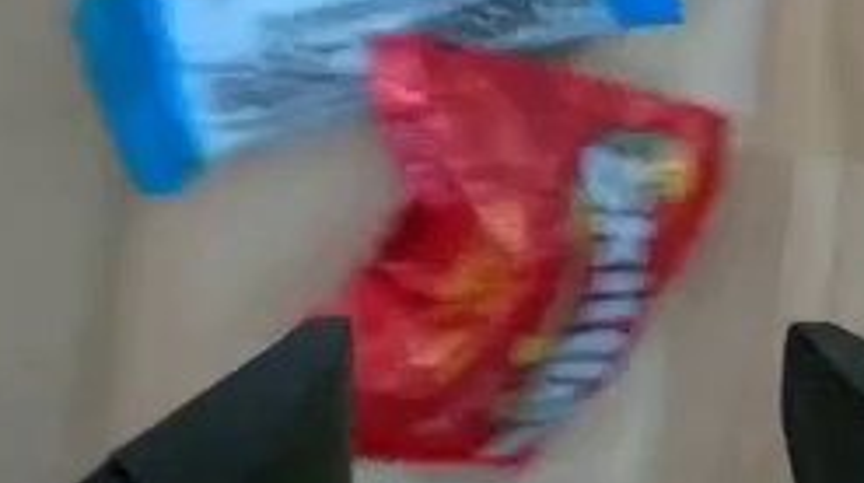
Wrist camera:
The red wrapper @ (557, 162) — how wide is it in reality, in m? Looks like 0.049 m.
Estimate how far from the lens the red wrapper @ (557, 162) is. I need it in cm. I'd say 18.0 cm.
